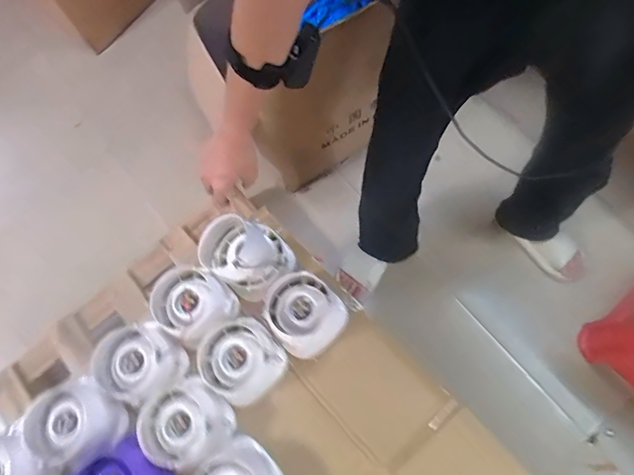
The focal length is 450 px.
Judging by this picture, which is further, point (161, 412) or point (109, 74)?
point (109, 74)

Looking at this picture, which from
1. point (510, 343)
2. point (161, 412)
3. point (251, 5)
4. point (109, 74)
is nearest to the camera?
point (251, 5)

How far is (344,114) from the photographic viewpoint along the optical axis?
1.104m

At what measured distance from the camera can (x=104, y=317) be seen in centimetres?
113.1

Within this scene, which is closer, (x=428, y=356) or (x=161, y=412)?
(x=161, y=412)

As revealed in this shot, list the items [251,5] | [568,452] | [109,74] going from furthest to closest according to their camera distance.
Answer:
1. [109,74]
2. [568,452]
3. [251,5]

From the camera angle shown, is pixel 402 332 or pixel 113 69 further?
pixel 113 69

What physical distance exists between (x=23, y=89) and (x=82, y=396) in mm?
1098

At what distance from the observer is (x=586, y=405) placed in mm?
1068

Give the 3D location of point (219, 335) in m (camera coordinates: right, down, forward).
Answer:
(-0.178, 0.178, 0.821)

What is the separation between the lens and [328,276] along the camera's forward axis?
118.2cm

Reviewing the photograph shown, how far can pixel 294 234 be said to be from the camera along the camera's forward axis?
120.7cm

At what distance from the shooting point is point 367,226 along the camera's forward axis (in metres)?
1.082

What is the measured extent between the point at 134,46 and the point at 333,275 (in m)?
1.123

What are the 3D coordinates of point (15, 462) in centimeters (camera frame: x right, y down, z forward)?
(-51.3, 38.3, 76.7)

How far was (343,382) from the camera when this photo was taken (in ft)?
2.556

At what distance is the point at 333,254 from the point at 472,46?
2.298 feet

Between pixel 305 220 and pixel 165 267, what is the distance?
39.2 cm

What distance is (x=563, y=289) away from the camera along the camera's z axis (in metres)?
1.167

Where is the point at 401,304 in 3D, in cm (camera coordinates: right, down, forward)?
(22.4, 17.8, 119.8)

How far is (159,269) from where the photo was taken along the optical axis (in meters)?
1.183

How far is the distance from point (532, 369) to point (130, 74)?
158.5cm

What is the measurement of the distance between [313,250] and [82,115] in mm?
977
